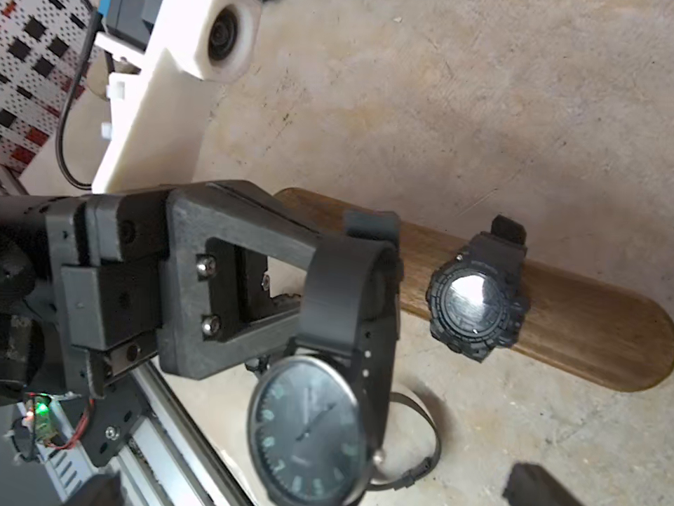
Prompt: 3.5 cm wide hole, the chunky black watch @ [476, 302] pass or not
Return a boolean.
Response: False

Prompt: Say the depth of the chunky black watch @ [476, 302]. Answer in cm. Use a full sentence.
Response: The picture puts the chunky black watch @ [476, 302] at a depth of 26.0 cm.

